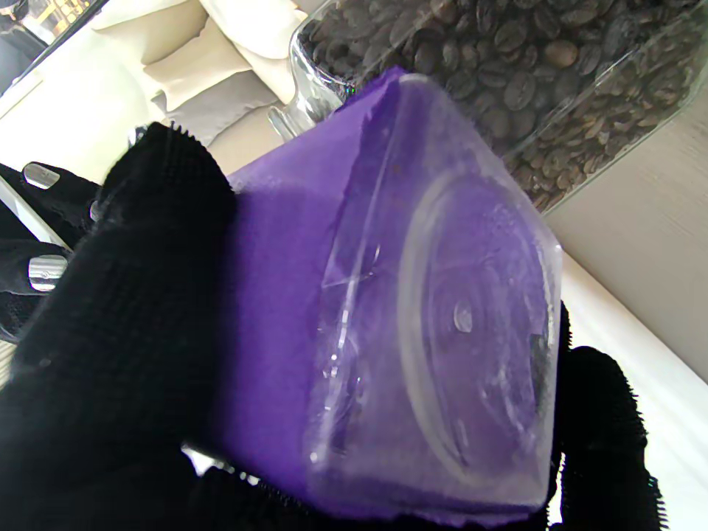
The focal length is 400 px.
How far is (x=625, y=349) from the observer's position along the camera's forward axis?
0.36 metres

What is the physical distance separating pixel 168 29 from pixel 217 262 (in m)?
1.08

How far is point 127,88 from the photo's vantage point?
93.5cm

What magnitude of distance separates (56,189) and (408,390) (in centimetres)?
20.8

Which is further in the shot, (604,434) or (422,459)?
(604,434)

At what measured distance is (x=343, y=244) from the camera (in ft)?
0.20

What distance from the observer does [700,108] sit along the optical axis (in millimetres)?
167

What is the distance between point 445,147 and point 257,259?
0.128ft

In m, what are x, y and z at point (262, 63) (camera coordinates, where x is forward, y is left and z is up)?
(0.806, 0.178, 0.392)

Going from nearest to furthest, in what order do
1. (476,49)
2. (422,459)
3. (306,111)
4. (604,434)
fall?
(422,459), (604,434), (476,49), (306,111)

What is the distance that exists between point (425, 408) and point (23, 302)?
0.22 m

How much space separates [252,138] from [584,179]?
622 millimetres

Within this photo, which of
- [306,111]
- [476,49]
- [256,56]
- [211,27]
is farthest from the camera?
[211,27]

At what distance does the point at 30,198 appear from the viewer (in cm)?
19.1

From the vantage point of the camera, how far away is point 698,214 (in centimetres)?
21.0

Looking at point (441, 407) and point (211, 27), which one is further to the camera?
point (211, 27)

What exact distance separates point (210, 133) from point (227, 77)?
0.16m

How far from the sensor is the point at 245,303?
6.8 cm

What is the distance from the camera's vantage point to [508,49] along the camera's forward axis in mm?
121

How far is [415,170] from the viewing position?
0.223 feet

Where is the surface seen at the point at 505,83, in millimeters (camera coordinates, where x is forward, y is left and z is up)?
(123, -46, 55)

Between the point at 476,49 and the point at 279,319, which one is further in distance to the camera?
the point at 476,49

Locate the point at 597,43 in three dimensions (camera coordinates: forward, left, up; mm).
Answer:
(119, -72, 66)
